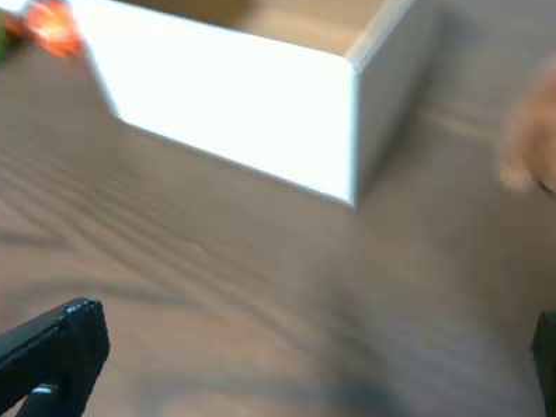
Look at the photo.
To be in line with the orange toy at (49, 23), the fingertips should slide 22.9 centimeters left.
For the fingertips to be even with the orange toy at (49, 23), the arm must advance 32.9 centimeters.
